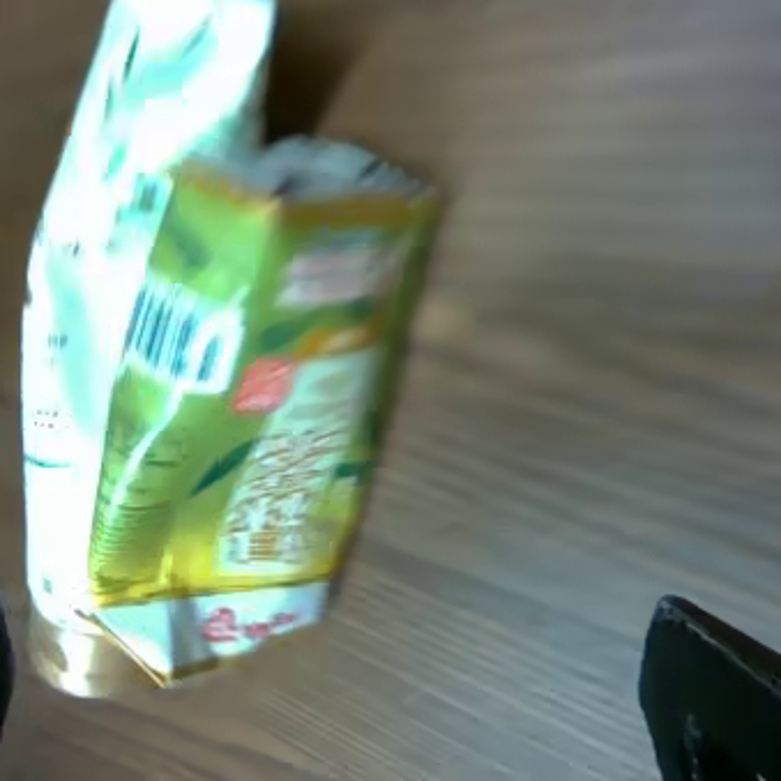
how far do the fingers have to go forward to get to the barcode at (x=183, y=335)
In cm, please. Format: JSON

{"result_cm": 8.3}

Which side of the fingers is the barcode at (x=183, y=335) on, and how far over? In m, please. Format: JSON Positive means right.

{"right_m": -0.032}

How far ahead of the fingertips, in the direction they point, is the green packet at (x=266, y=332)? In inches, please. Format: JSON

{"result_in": 3.3}

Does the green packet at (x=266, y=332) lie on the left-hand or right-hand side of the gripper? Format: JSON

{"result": "left"}

